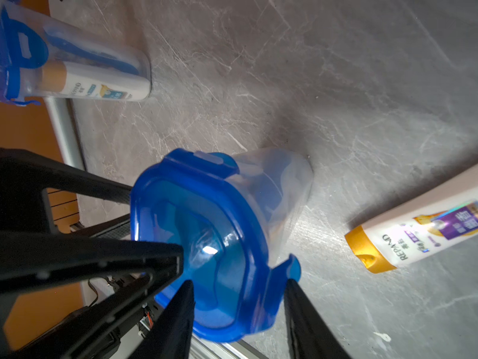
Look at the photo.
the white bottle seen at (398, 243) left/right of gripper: right
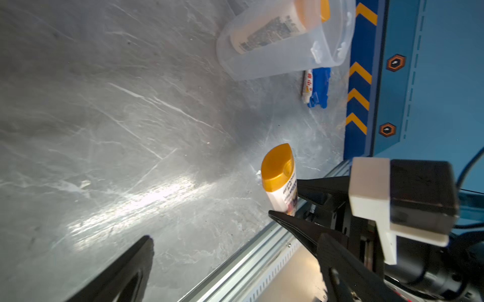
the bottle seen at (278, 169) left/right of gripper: right
